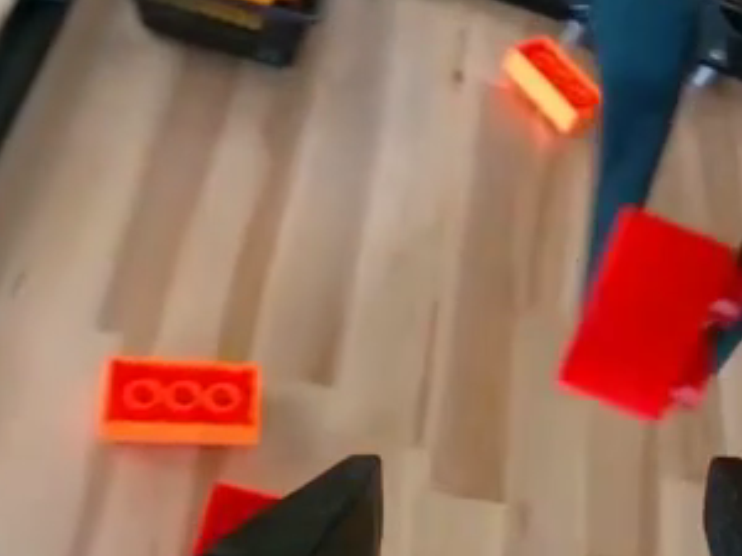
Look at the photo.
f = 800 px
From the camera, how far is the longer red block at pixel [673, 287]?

144 mm.

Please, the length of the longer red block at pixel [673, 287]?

34 mm.

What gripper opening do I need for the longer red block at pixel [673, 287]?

21 mm.

